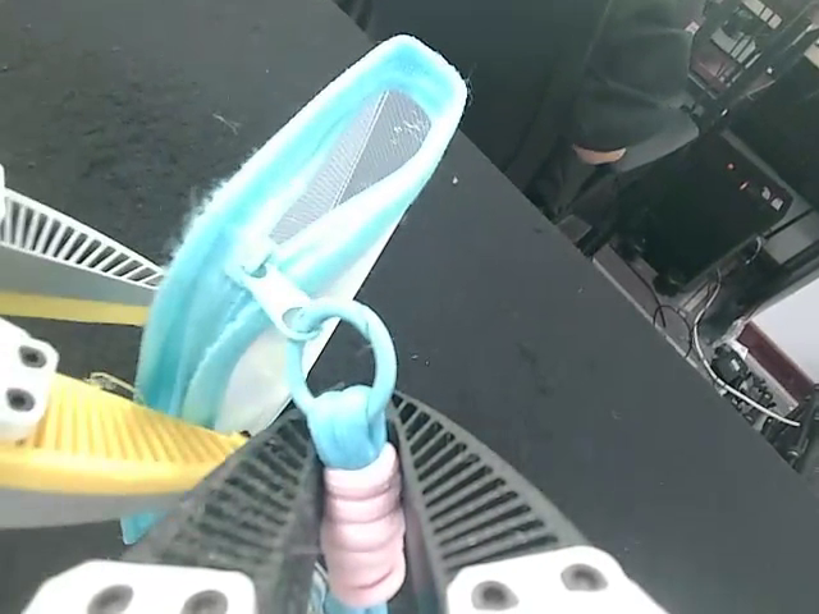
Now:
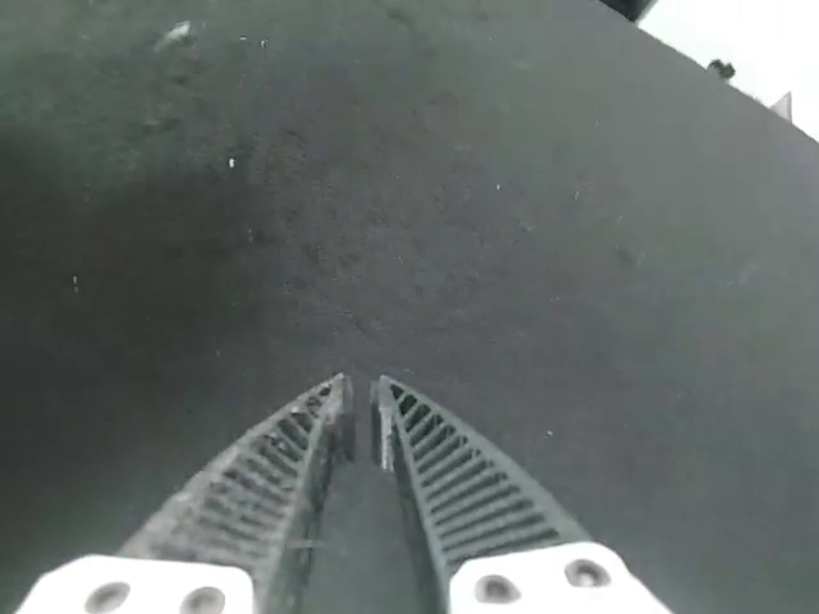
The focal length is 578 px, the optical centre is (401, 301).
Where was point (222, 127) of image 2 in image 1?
hidden
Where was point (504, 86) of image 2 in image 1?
[578, 416]
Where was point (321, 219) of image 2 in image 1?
hidden
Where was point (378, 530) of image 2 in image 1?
out of view
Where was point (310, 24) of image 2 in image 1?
[453, 333]
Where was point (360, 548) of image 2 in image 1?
out of view
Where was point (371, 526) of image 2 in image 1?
out of view
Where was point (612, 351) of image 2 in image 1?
out of view
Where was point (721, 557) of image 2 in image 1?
out of view
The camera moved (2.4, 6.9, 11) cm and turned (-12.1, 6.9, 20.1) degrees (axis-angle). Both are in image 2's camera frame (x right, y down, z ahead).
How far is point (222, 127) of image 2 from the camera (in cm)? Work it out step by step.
Match in image 1: hidden, so can't triangulate
Depth by eye ≈ 23.8 cm
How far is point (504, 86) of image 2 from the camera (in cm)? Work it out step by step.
Match in image 1: (578, 416)
Lens distortion: small
Corrected for the turn = (578, 416) rotated by (12.1, -6.9, -20.1) degrees = (511, 240)
Disparity in y = 240 − 86 = 154 px
Pixels from centre = 240 − 301 = -61 px
Depth = (focal length × move down − pixels from centre × move ahead) / disparity = (578 × 6.9 − (-61) × 11) / 154 = (3988.2 − (-671)) / 154 = 4659.2 / 154 = 30.3 cm
